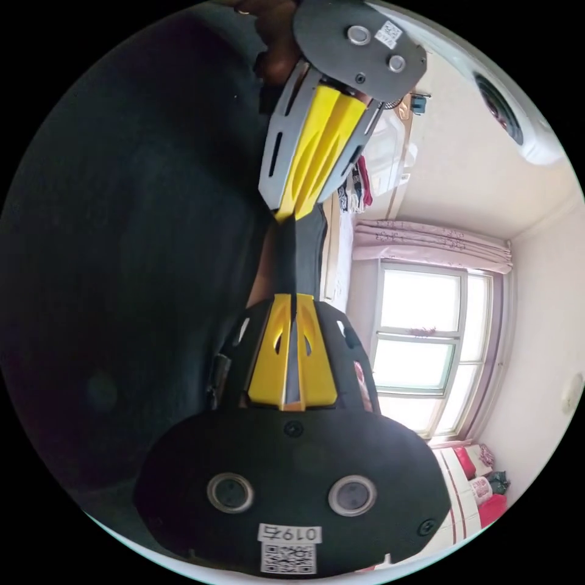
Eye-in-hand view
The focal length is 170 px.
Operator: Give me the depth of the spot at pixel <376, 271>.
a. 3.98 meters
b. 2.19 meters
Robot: b. 2.19 meters
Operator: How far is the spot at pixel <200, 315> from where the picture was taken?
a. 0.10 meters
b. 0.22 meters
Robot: a. 0.10 meters
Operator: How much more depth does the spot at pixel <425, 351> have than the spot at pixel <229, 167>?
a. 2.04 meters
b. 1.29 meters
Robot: a. 2.04 meters
